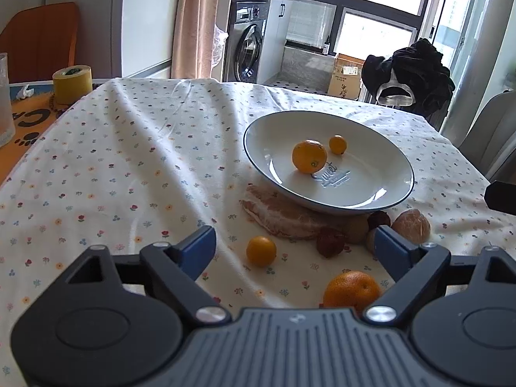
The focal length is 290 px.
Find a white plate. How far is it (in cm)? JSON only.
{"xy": [372, 177], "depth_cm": 36.8}
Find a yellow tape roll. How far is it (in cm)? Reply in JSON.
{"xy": [70, 82], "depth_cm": 38.0}
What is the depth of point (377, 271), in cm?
24.7
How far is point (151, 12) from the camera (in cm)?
90.2
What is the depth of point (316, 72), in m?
2.910
